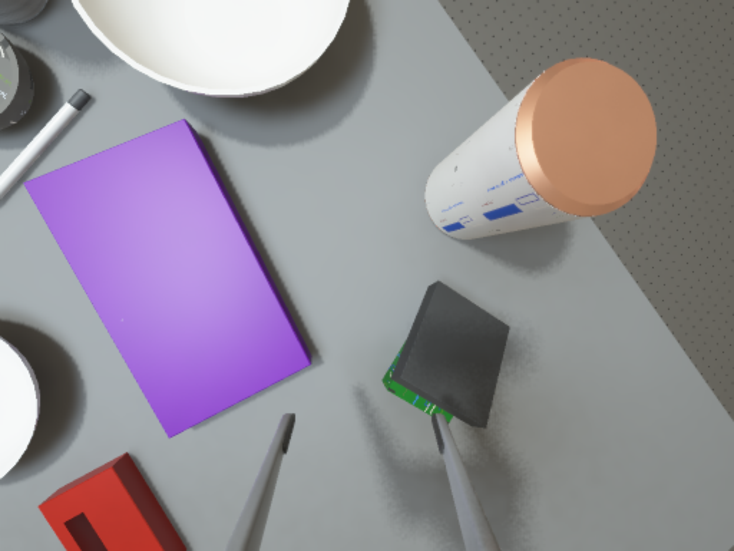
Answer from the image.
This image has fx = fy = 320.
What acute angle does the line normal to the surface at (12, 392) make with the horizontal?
Approx. 90°.
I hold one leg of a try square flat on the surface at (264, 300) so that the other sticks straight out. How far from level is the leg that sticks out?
Approx. 90°.
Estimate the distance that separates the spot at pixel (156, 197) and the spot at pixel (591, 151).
Approx. 23.4 centimetres.
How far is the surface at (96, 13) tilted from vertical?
Approx. 23°.
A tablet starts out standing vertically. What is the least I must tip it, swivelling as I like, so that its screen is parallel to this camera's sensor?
Approx. 82°.
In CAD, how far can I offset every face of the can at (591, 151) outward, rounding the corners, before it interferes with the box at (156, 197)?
Approx. 12.6 centimetres.
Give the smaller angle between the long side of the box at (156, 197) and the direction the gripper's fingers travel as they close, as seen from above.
Approx. 64°.
